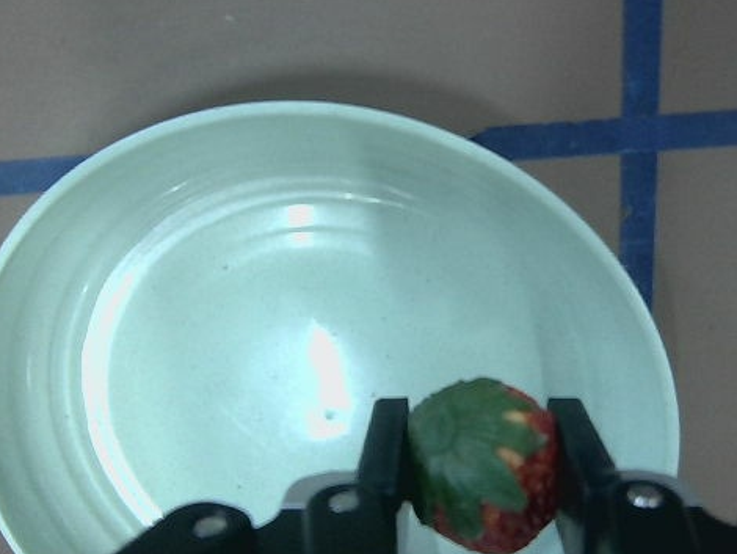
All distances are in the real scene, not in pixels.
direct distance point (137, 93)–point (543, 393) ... 14.1 cm
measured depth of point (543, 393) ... 21.2 cm
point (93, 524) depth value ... 23.6 cm
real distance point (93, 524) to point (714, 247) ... 20.4 cm
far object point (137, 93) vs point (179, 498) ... Point (179, 498)
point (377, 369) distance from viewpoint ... 21.6 cm
